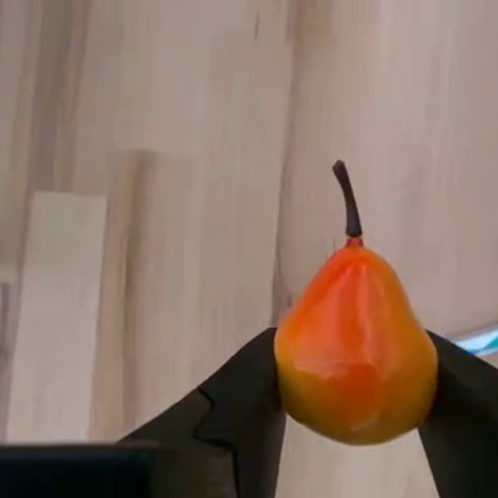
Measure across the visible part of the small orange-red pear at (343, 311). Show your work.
Actual size ≈ 2.4 cm
Edge pixels: (275, 345), (401, 283)
Size in pixels = √((401 - 275)² + (345 - 283)²) = 140 px
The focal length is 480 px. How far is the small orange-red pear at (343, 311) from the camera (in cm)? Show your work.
Distance = focal length × actual size / size in pixels = 480 × 2.4 / 140 = 8.2 cm
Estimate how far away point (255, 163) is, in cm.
25.4
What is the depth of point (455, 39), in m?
0.26
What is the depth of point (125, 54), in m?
0.26
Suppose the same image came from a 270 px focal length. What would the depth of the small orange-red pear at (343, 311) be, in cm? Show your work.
Distance = focal length × actual size / size in pixels = 270 × 2.4 / 140 = 4.6 cm
